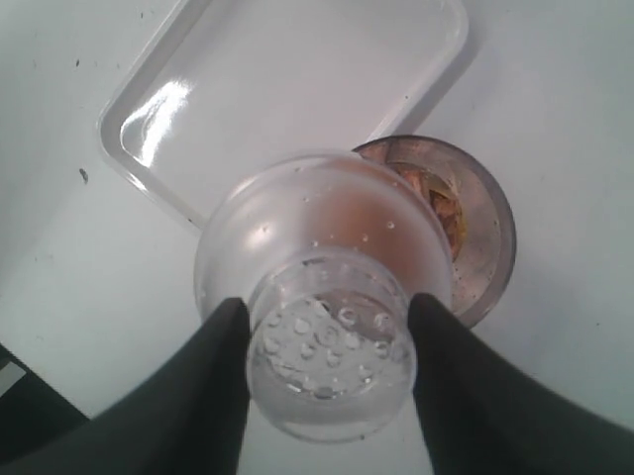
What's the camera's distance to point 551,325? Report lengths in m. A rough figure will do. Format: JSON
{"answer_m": 0.33}
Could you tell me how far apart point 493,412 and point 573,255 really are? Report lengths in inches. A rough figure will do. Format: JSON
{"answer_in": 12}
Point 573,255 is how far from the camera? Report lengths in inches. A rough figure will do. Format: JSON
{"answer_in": 13}
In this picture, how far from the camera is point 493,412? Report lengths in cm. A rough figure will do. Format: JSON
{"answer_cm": 7}
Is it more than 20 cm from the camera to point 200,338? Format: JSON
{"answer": false}
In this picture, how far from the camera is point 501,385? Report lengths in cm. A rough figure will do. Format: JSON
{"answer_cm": 8}
